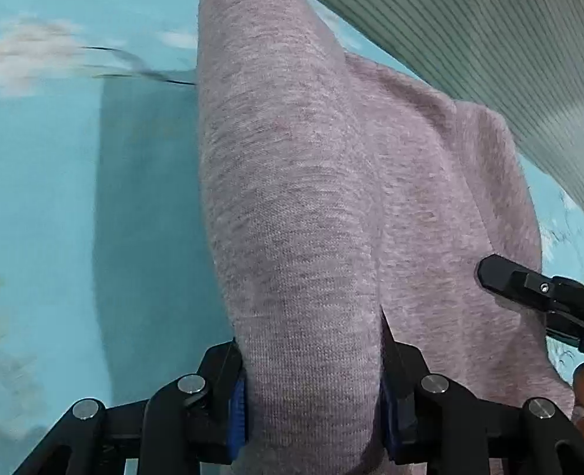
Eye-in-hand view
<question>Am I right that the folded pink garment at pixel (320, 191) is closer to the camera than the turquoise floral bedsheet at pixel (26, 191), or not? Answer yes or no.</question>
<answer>Yes.</answer>
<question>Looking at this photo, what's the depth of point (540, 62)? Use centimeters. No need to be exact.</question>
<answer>34 centimeters.</answer>
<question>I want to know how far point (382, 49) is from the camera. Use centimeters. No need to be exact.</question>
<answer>33 centimeters.</answer>
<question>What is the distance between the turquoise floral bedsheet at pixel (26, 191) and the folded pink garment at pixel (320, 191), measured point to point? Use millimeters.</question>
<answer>137 millimeters.</answer>
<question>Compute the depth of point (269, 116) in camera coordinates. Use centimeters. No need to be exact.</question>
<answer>8 centimeters.</answer>
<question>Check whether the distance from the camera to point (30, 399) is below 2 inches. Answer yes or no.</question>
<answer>No.</answer>
